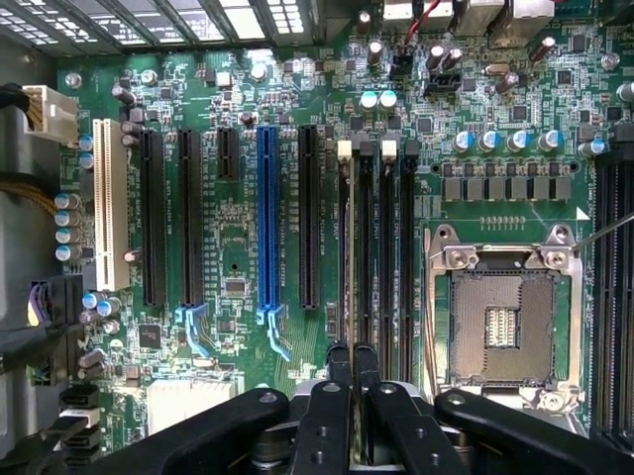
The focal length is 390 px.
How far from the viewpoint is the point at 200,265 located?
0.204 m

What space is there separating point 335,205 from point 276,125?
0.167 feet

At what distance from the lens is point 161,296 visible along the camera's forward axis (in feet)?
0.665

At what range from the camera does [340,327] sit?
20.1cm

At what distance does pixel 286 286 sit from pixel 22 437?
0.158m

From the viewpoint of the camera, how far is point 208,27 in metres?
0.183

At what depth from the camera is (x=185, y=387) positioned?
20.2 cm

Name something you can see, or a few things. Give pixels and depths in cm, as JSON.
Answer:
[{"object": "green motherboard", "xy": [234, 228], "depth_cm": 20.3}]

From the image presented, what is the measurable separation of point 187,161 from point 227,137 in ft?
0.079

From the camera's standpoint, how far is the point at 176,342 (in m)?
0.208

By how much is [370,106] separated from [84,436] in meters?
0.227

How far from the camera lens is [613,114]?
7.34 inches

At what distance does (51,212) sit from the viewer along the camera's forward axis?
206 mm

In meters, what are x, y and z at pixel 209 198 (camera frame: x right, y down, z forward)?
(-0.056, -0.023, 0.204)

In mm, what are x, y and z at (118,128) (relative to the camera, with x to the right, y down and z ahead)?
(-100, -58, 195)
